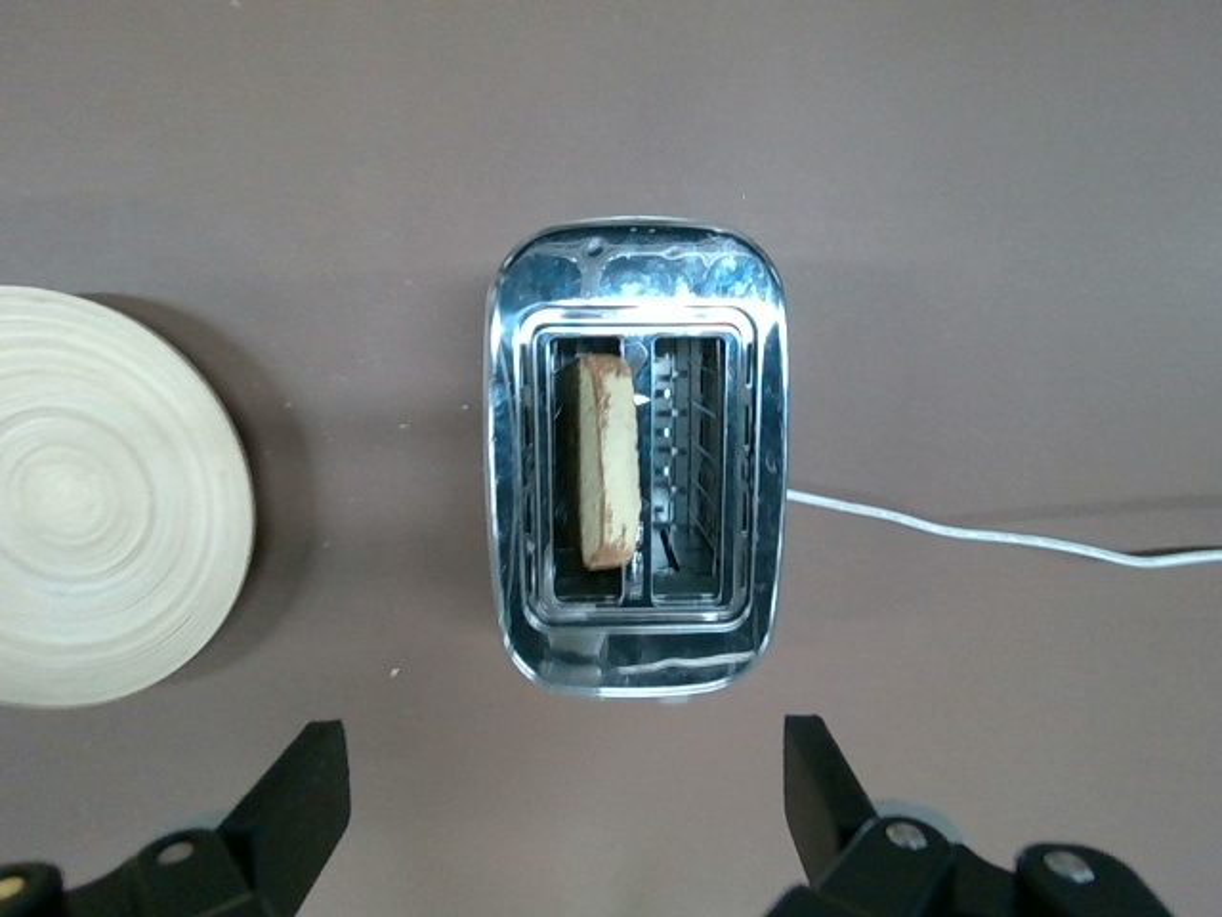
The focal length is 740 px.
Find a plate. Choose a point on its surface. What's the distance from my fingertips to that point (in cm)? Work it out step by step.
Where the fingertips would meet: at (566, 730), depth ≈ 16.4 cm
Plate: at (125, 476), depth ≈ 53.4 cm
Forward = object depth − fingertip depth = 53.4 − 16.4 = 37.0 cm
Right of the fingertips ≈ -34.7 cm
Down from the fingertips ≈ -4.9 cm
Straight-line distance = √(forward² + right² + down²) = √(37.0² + (-34.7)² + (-4.9)²) = 51.0 cm
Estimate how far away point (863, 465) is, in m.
0.562
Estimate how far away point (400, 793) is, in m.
0.602
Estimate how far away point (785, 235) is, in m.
0.531
